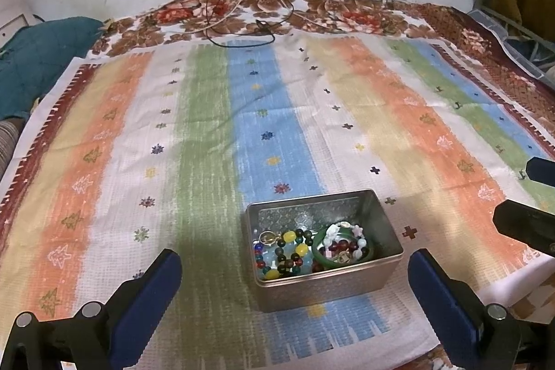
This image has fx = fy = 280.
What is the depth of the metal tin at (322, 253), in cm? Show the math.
Physical size: about 10.9 cm
Edges: (314, 196), (330, 299)
Size in the image = sqrt((330 - 314)^2 + (299 - 196)^2) = 104 px
Depth = focal length * physical size / size in the image = 280 * 10.9 / 104 = 29.3 cm
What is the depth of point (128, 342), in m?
0.062
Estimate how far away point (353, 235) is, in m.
0.325
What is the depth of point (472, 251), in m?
0.311
